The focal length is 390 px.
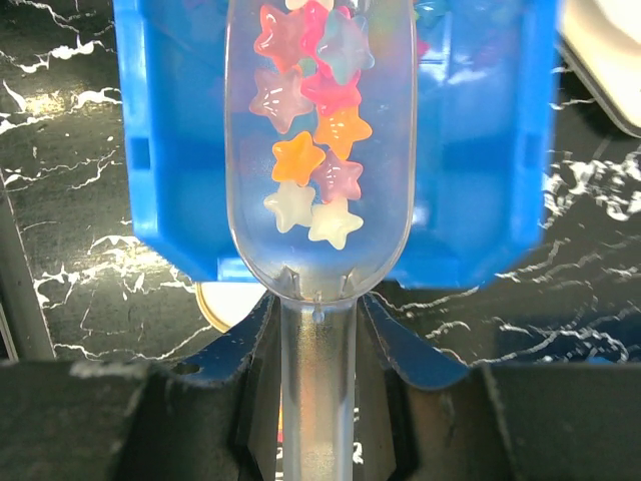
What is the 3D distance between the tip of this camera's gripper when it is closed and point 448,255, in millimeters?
93

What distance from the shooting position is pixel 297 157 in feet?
0.386

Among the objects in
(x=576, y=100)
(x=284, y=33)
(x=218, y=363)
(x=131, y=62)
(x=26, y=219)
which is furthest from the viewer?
(x=576, y=100)

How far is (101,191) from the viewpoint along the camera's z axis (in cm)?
29.5

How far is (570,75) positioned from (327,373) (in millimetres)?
342

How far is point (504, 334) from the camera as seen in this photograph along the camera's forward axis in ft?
1.167

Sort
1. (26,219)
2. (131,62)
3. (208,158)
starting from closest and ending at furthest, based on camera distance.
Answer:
(131,62)
(208,158)
(26,219)

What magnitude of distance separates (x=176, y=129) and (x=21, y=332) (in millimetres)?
257

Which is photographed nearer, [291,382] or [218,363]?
[218,363]

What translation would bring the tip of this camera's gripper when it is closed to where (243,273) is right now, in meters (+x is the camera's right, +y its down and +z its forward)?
(-0.040, -0.005, 0.053)

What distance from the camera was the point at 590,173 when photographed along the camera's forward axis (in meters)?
0.342

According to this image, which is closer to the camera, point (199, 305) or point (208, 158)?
point (208, 158)

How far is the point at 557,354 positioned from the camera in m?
0.366

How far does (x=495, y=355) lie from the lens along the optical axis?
35.8 centimetres

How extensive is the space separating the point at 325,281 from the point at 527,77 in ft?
0.341

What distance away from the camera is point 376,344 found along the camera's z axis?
0.298 feet

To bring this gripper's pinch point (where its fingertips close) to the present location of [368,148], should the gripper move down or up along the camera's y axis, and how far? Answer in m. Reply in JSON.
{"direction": "up", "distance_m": 0.048}

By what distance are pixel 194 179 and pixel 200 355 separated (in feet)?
0.360

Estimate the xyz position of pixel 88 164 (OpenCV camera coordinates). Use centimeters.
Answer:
(-17.7, -6.0, 29.1)

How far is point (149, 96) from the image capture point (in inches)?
5.62

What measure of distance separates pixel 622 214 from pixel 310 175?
361 millimetres

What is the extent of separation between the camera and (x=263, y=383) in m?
0.085

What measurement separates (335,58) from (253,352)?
0.275 feet

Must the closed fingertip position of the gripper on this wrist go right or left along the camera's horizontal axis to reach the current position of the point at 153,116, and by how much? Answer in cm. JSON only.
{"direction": "left", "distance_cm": 6.2}

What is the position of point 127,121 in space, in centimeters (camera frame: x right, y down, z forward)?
(-7.2, -4.5, 14.3)

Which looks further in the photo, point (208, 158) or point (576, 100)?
point (576, 100)

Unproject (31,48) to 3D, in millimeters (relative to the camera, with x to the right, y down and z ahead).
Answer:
(-207, -139, 275)
